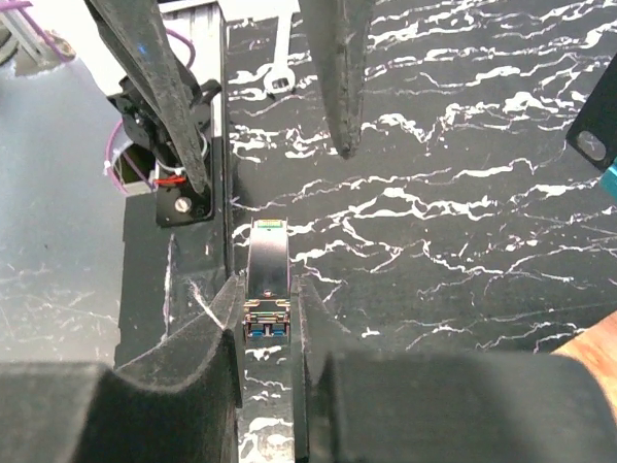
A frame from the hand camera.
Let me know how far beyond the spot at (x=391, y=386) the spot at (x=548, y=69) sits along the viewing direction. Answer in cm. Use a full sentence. Behind the spot at (x=391, y=386), at a greater camera distance, sits the spot at (x=548, y=69), by 51.5 cm.
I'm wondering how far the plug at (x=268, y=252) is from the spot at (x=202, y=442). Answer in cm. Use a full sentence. From the spot at (x=202, y=442) to the plug at (x=268, y=252) it is 8.9 cm.
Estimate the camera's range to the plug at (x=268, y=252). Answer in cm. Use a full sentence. From the look of it, the plug at (x=268, y=252) is 14.8 cm from the camera.
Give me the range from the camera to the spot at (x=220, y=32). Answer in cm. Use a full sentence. The z-distance from the camera to the spot at (x=220, y=32) is 66.6 cm.
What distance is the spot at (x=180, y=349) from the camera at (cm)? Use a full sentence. In camera coordinates, the spot at (x=180, y=349) has a depth of 8.3 cm.
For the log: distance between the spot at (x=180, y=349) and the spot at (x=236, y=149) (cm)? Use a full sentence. Going straight from the spot at (x=180, y=349) to the spot at (x=236, y=149) covers 49.9 cm.
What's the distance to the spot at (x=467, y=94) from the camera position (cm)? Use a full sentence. The spot at (x=467, y=94) lies at roughly 54.8 cm from the camera.
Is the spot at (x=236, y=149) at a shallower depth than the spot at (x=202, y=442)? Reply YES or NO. NO
